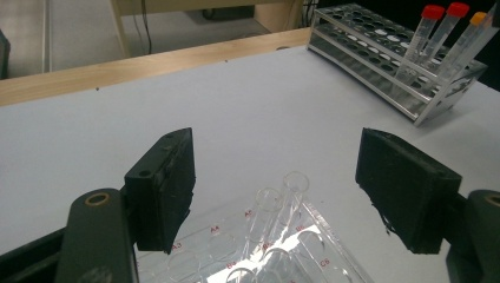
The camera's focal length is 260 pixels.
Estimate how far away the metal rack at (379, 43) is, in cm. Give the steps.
Real span ≈ 25.2 cm
Opposite edges: (311, 30), (459, 99)
Span in pixels = √((459 - 311)² + (99 - 30)²) = 163 px
Depth = focal length · real span / span in pixels = 260 · 25.2 / 163 = 40.2 cm
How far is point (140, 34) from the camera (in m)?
1.819
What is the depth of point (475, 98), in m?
0.423
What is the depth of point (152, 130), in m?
0.309
